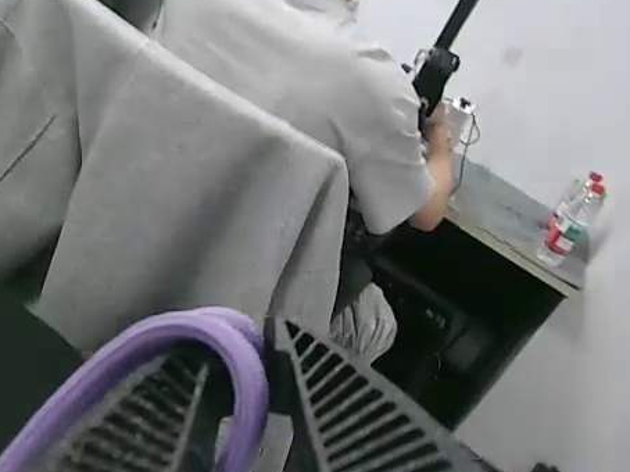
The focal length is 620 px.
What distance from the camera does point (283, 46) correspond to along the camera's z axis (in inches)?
33.74

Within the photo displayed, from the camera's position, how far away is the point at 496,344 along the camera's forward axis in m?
1.762

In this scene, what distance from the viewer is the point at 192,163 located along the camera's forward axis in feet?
2.280

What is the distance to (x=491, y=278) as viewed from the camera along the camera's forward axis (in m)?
1.730

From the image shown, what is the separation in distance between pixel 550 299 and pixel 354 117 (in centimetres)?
101.8

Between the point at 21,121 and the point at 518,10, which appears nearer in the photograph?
the point at 21,121

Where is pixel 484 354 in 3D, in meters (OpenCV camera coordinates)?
(0.483, 0.337, 1.784)

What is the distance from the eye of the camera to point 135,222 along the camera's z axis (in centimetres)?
72.2

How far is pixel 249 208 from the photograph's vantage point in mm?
698

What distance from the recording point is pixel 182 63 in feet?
2.289

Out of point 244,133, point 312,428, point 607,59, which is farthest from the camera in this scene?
point 607,59

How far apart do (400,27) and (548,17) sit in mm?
422

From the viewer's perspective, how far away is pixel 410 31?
1.878 m

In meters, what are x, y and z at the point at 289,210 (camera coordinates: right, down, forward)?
(-0.028, -0.028, 0.685)

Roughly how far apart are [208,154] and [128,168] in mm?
99

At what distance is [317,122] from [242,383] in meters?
0.772

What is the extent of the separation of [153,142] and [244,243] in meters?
0.153

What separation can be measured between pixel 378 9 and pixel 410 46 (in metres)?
0.156

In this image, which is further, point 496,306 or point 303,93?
point 496,306

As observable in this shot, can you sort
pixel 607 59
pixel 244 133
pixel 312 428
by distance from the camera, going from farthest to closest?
pixel 607 59
pixel 244 133
pixel 312 428

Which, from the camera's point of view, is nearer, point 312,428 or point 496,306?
point 312,428

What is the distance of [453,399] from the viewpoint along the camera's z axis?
186.1cm

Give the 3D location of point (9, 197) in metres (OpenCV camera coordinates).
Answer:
(-0.378, -0.047, 0.775)
